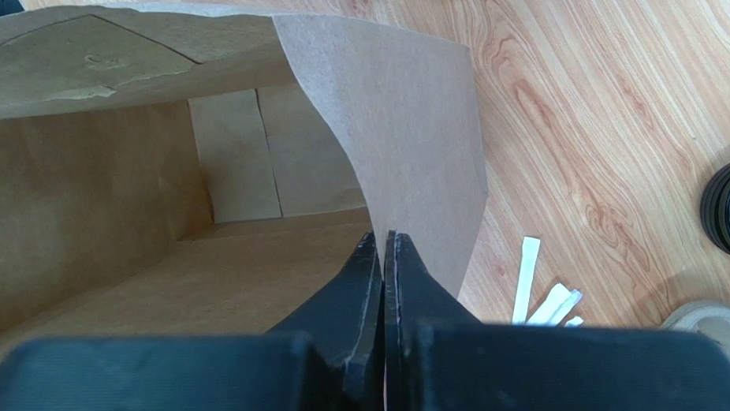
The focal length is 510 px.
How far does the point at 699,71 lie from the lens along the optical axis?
0.433 m

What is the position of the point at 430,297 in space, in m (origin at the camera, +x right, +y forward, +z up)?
(0.012, 0.093, -0.017)

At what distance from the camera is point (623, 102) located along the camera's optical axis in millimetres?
443

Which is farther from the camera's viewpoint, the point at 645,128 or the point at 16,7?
the point at 16,7

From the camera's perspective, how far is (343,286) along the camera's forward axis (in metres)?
0.099

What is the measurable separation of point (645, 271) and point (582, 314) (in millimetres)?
69

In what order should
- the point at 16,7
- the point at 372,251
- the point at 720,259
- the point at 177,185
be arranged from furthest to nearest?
the point at 16,7 > the point at 720,259 > the point at 177,185 > the point at 372,251

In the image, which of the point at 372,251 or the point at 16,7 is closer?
the point at 372,251

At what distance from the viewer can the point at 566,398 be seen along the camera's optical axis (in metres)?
0.031

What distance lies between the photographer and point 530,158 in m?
0.457

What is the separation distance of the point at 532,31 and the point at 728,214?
0.224 m

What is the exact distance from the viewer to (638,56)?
1.434 feet

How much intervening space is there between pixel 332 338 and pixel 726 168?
470mm

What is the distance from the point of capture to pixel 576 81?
0.445m

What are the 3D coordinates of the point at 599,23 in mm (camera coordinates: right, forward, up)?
(210, 437, 163)

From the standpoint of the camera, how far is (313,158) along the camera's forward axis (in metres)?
0.442

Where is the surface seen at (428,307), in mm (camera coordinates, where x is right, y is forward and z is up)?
(11, 88, -17)

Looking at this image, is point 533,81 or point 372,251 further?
point 533,81

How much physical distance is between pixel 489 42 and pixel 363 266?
0.390 m

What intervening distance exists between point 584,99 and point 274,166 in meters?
0.284

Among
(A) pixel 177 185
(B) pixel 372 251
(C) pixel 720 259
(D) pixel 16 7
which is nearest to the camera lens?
(B) pixel 372 251

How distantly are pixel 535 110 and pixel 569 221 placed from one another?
106 mm

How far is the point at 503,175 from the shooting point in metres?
0.461
